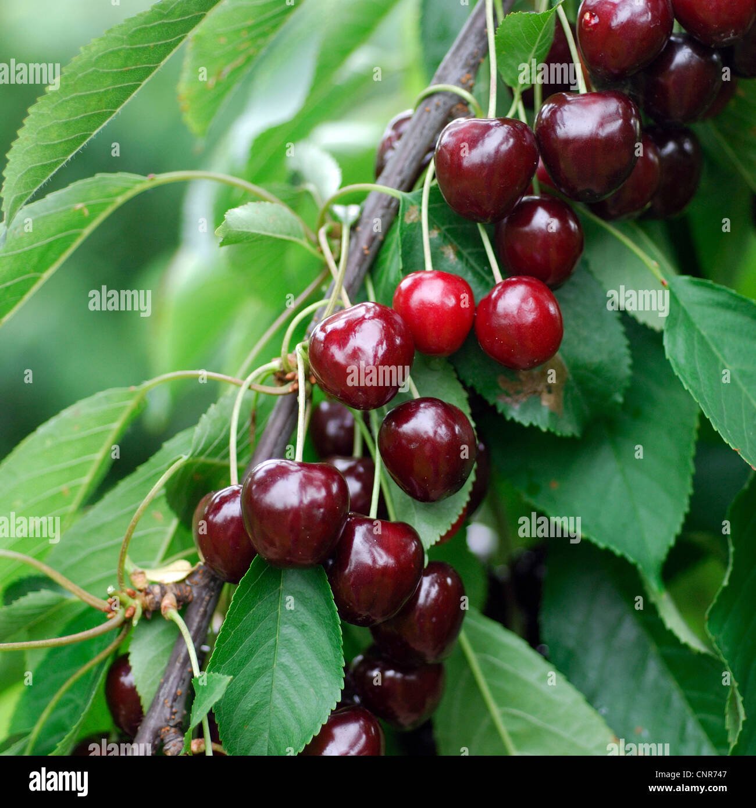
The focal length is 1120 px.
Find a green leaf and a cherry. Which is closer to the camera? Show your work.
Green leaf: pixel (617, 464), depth ≈ 30.9 cm
Cherry: pixel (374, 569), depth ≈ 25.4 cm
Depths: 25.4 < 30.9
Answer: cherry
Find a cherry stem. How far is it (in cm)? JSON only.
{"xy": [194, 668], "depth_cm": 25.8}
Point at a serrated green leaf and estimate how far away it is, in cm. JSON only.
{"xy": [277, 661], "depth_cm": 26.0}
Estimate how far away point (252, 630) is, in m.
0.261
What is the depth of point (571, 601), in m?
0.338
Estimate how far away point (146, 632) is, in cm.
28.2
